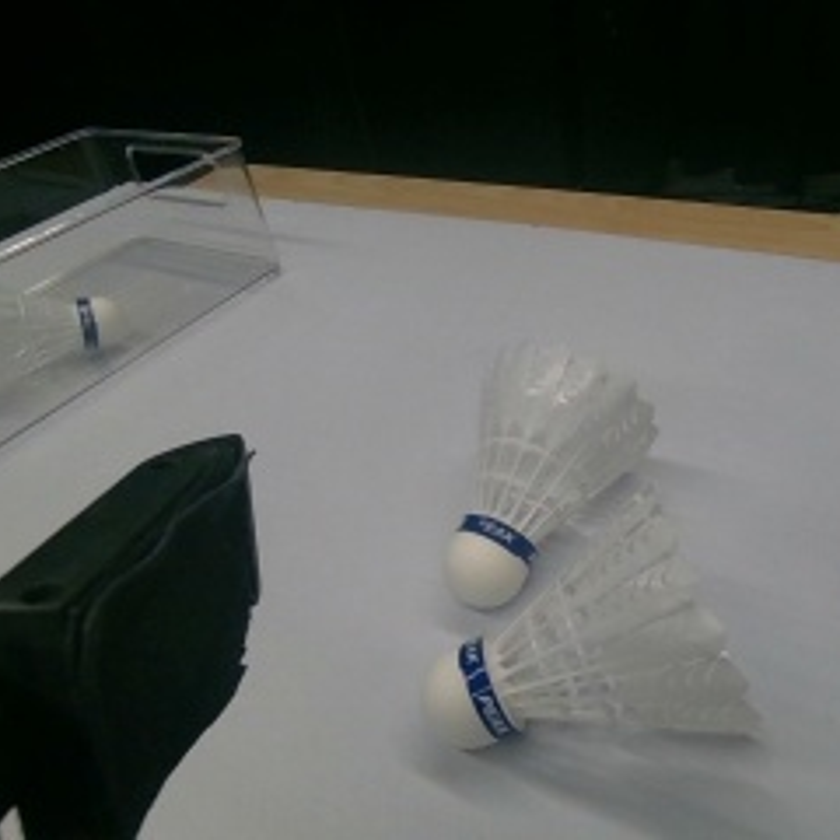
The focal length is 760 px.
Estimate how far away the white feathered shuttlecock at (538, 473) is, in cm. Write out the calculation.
Physical span ≈ 8.2 cm
Edges: (473, 603), (594, 362)
Apparent span = √((594 - 473)² + (603 - 362)²) = 270 px
Distance from the camera = focal length × physical span / apparent span = 760 × 8.2 / 270 = 23.1 cm
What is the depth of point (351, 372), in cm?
35.5
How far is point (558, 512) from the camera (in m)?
0.239
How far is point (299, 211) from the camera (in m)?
0.533
